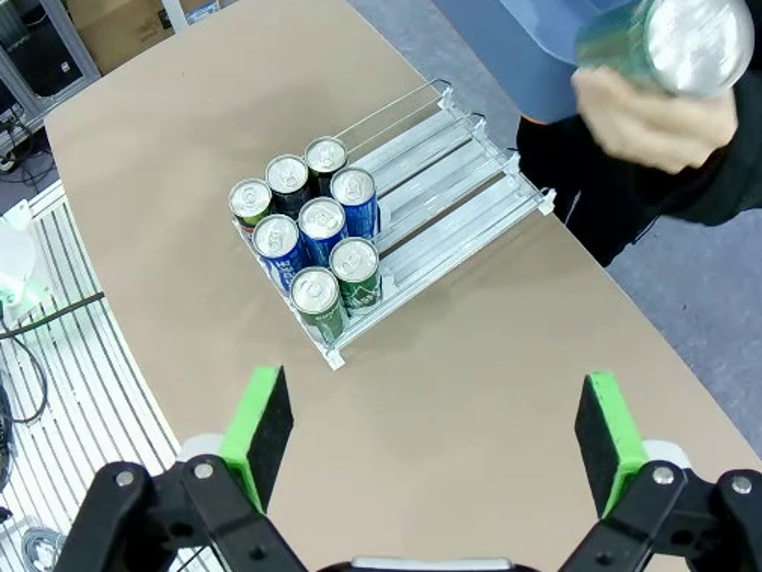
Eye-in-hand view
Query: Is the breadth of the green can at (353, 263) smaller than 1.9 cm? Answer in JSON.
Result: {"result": false}
